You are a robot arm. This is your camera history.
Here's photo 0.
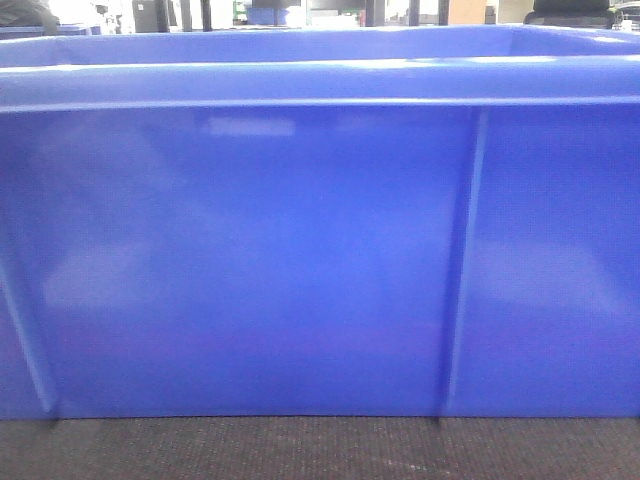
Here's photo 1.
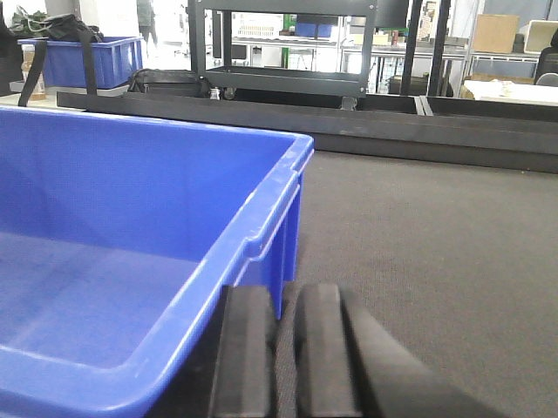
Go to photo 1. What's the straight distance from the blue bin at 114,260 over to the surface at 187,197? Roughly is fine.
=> Looks like 12 cm.
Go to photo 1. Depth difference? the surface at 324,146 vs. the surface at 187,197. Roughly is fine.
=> Looks like 52 cm.
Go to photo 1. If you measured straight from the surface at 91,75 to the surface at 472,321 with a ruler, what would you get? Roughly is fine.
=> About 155 cm apart.
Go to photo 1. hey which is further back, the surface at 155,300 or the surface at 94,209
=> It would be the surface at 94,209.
